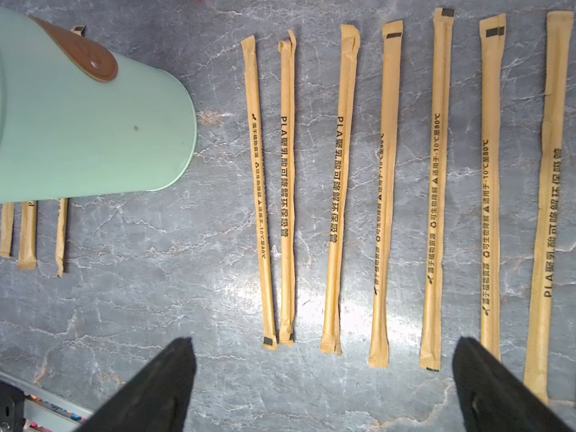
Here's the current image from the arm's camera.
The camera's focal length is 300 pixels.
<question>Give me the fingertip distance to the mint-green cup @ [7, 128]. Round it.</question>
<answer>about 7 in</answer>
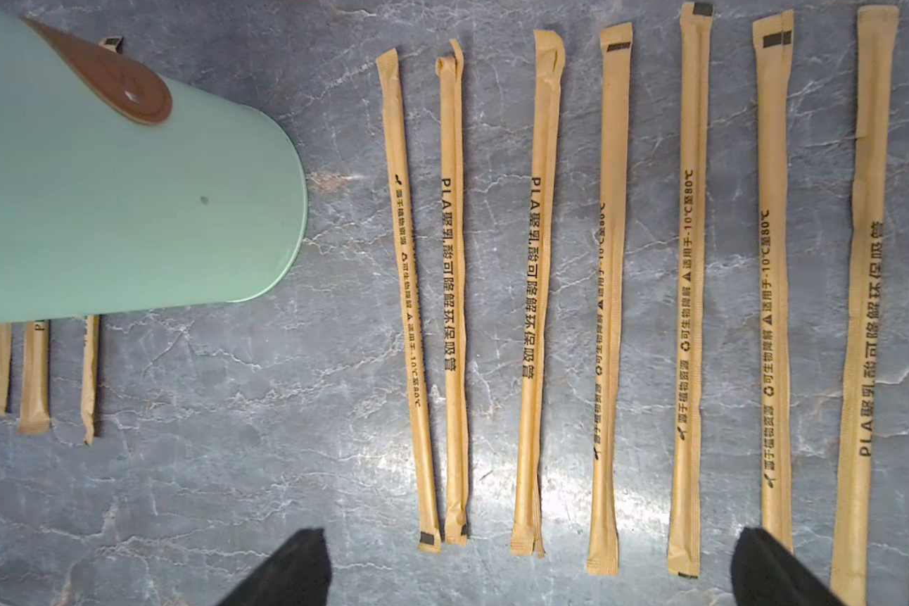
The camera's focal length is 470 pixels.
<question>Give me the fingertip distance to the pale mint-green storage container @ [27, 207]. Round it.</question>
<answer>about 7 in</answer>
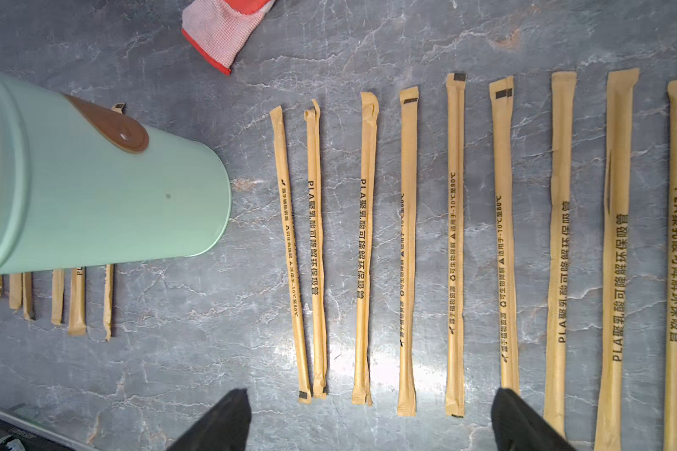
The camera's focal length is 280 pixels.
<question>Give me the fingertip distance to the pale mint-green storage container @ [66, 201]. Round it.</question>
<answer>about 7 in</answer>
